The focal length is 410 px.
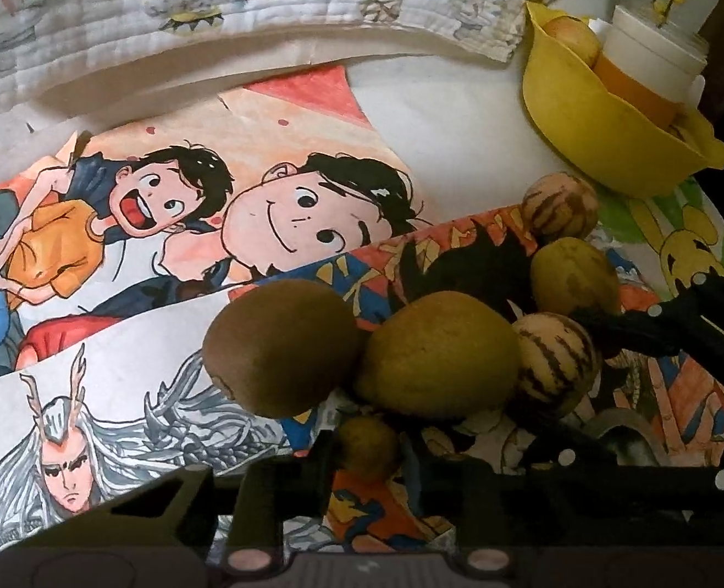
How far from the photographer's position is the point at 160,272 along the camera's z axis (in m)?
0.199

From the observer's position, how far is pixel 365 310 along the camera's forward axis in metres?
0.209

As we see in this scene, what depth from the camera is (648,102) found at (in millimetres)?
234

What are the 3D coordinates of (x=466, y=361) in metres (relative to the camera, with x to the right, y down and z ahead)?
(0.042, 0.026, 0.156)

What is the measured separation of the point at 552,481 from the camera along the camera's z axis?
0.282 feet

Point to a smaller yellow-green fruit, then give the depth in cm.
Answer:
(574, 274), 18.9 cm

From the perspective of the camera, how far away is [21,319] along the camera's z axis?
168mm

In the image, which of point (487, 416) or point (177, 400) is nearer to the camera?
point (177, 400)

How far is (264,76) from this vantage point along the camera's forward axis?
26.4 centimetres

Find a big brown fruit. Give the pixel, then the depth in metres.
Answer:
[280, 346], 0.148 metres

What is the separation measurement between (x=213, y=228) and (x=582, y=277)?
200 mm

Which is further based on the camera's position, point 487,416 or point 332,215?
point 332,215

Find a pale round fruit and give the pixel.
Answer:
[571,42]

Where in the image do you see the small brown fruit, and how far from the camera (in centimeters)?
(368,448), 14.8 centimeters

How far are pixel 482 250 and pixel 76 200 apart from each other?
0.259 meters

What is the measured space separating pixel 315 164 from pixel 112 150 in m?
0.143

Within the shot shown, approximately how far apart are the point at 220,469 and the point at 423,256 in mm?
156

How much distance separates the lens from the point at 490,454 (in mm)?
184

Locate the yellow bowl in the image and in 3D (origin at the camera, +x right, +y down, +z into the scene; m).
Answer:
(585, 126), at (0.166, -0.132, 0.257)

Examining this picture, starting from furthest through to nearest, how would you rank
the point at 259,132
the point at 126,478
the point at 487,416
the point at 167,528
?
the point at 259,132 → the point at 487,416 → the point at 126,478 → the point at 167,528

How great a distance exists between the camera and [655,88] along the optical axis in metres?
0.221

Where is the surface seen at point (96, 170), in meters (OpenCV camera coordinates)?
(-0.175, -0.088, 0.221)

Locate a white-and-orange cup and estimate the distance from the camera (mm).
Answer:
(651,60), 207 mm
